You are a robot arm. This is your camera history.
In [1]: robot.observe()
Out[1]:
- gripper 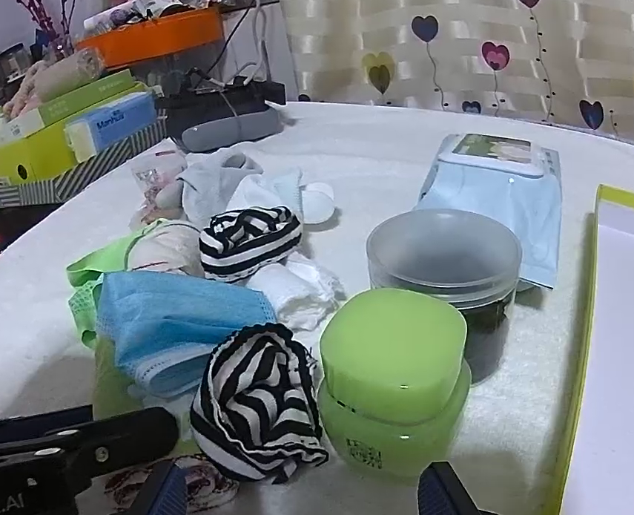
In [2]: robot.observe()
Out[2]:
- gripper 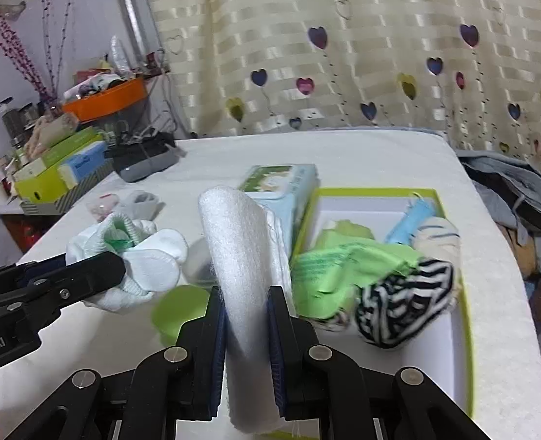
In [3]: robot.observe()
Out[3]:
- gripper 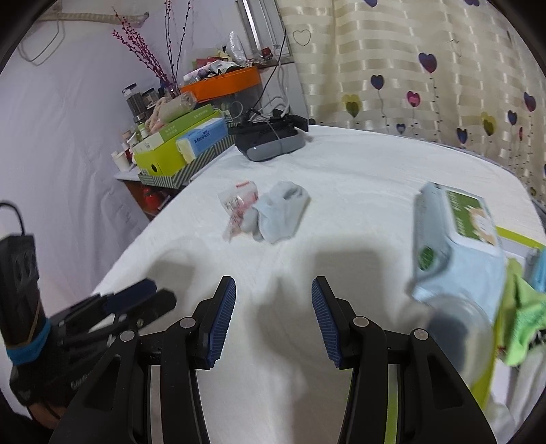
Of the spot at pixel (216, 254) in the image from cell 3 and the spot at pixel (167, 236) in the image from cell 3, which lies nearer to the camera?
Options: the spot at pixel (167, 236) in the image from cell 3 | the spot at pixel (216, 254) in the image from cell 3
the spot at pixel (216, 254) in the image from cell 3
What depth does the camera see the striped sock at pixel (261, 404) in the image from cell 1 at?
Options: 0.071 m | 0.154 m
0.154 m
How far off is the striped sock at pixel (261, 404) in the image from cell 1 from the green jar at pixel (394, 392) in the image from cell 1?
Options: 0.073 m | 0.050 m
0.050 m
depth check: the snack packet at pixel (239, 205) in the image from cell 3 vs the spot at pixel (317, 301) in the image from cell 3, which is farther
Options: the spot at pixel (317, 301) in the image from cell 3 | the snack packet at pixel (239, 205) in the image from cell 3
the snack packet at pixel (239, 205) in the image from cell 3
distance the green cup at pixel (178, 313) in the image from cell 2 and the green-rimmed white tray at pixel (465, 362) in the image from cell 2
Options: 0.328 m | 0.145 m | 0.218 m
0.218 m
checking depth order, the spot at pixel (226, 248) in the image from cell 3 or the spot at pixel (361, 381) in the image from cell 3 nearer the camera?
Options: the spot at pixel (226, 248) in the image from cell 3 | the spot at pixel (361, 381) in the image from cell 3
the spot at pixel (361, 381) in the image from cell 3
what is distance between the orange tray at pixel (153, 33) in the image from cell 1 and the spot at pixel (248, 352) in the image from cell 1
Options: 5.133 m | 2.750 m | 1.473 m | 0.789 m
0.789 m
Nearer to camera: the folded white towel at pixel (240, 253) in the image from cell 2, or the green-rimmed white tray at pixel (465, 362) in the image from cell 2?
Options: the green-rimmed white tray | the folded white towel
the folded white towel
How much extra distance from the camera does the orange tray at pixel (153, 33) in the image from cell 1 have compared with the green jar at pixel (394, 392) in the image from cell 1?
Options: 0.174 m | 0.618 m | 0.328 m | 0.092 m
0.618 m
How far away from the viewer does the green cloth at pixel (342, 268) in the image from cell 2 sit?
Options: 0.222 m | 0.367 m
0.222 m
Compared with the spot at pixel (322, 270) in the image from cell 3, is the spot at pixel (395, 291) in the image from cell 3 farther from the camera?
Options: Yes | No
No
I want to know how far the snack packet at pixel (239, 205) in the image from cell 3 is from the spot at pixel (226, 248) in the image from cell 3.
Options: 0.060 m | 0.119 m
0.060 m
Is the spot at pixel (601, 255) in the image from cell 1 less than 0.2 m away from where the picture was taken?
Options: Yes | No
No
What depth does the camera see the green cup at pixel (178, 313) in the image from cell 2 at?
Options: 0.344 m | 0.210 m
0.210 m
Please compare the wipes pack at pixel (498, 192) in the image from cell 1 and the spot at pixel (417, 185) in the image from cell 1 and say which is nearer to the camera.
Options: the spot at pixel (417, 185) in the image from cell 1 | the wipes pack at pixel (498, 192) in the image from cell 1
the wipes pack at pixel (498, 192) in the image from cell 1
